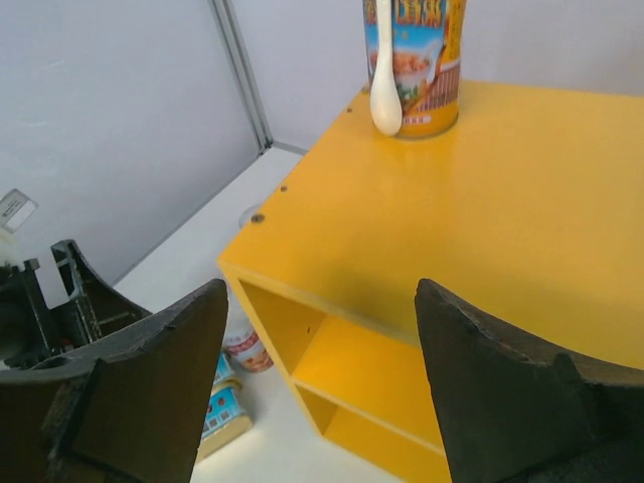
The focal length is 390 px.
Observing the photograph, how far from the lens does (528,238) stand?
0.208m

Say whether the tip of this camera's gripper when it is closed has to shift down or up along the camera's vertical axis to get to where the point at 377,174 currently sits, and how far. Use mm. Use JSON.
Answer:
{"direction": "up", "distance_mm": 61}

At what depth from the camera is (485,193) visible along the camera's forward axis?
234 mm

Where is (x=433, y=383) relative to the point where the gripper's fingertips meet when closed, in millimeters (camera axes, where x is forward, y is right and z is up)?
(-23, 37, -29)

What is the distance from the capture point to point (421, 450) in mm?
452

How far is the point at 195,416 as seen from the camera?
0.111m

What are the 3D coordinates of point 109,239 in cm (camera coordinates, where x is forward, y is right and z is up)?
(74.6, -41.3, 0.3)

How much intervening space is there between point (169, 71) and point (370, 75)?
60.8 centimetres

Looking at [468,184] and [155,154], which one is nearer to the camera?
[468,184]

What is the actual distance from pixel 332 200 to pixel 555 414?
0.200m

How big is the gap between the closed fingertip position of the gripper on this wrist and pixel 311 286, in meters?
0.061

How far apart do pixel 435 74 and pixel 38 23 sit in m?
0.596

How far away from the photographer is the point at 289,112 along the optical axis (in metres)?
0.877

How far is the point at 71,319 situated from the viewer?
0.326 m

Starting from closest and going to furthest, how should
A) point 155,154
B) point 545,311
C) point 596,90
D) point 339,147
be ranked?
point 545,311
point 339,147
point 596,90
point 155,154

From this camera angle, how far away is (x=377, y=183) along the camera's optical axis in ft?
0.839

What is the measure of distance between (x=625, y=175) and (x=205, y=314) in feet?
0.801

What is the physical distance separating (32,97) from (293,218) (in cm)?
55.8

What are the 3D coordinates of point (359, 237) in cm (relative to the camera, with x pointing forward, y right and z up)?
(22.7, 2.0, 0.2)

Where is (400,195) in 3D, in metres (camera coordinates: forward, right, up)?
(0.244, 0.047, 0.028)

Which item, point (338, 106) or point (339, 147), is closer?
point (339, 147)

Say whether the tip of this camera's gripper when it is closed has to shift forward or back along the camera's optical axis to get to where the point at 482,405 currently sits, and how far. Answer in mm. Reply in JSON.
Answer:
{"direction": "back", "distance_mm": 61}

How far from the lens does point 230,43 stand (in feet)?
2.627

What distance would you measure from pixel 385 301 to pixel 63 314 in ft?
0.935

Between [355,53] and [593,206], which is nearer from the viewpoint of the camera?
[593,206]

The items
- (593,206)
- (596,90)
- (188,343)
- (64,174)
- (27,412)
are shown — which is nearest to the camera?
(27,412)

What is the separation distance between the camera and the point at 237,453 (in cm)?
48.7
